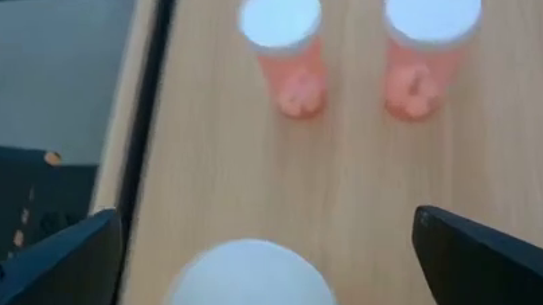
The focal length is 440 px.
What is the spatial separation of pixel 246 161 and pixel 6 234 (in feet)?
4.070

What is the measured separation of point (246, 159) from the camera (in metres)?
0.191

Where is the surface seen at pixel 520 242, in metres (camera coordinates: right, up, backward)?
(0.047, -0.017, -0.088)

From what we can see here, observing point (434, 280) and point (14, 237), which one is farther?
point (14, 237)

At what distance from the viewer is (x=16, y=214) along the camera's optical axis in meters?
1.175

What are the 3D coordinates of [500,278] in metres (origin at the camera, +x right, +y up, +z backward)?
(0.040, -0.022, -0.081)

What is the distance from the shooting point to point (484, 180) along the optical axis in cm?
17.4

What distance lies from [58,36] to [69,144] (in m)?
0.414

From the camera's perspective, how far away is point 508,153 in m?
0.176

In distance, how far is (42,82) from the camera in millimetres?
1349

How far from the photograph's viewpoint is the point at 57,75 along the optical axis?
1.348m

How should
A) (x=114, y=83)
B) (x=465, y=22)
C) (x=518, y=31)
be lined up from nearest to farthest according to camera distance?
(x=465, y=22) < (x=518, y=31) < (x=114, y=83)

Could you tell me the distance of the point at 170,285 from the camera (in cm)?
17.7

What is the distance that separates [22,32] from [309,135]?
1592 mm

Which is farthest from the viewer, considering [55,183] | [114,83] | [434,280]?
[114,83]

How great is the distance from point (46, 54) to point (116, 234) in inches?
59.75

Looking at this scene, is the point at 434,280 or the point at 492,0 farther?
the point at 492,0

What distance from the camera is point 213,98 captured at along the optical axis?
0.204 meters

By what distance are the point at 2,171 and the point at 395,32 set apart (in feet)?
4.576

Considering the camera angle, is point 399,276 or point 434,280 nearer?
point 434,280

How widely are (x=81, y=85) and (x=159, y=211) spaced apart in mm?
1278

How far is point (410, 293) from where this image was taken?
0.164m

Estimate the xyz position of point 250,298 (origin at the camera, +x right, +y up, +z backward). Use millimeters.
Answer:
(-5, -36, -107)
